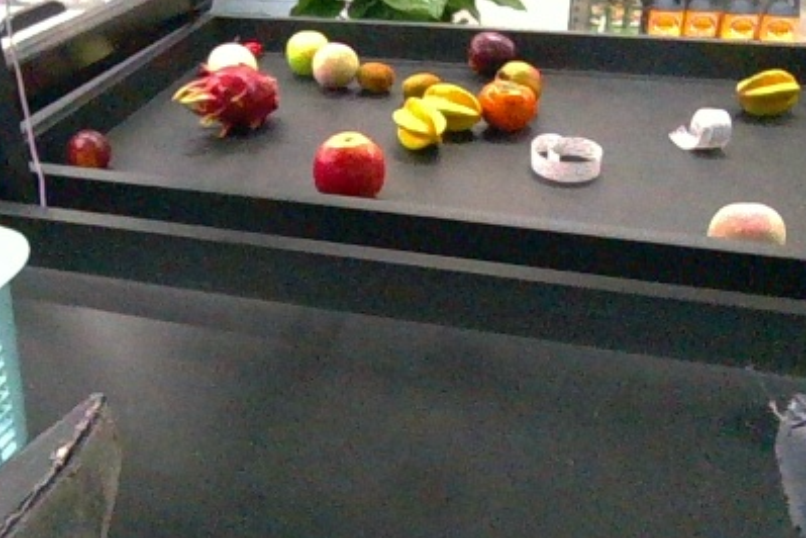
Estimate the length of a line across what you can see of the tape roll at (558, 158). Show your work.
Actual span: about 9.2 cm
Edges: (532, 155), (600, 164)
Span in pixels = sqrt((600 - 532)^2 + (164 - 155)^2) = 69 px
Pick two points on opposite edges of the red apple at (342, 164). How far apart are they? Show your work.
Actual span: about 9.0 cm
Edges: (314, 164), (384, 164)
Span in pixels = 384 - 314 = 70 px
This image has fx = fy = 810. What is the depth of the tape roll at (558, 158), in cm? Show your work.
Depth = focal length * actual span / span in pixels = 810 * 9.2 / 69 = 108.0 cm
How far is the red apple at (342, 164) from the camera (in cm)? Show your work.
Depth = focal length * actual span / span in pixels = 810 * 9.0 / 70 = 104.1 cm
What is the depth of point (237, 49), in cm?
135.6
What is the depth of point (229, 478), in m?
0.641
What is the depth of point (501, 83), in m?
1.236
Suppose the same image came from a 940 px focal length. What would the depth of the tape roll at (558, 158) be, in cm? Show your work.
Depth = focal length * actual span / span in pixels = 940 * 9.2 / 69 = 125.3 cm
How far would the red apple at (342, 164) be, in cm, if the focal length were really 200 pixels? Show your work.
Depth = focal length * actual span / span in pixels = 200 * 9.0 / 70 = 25.7 cm
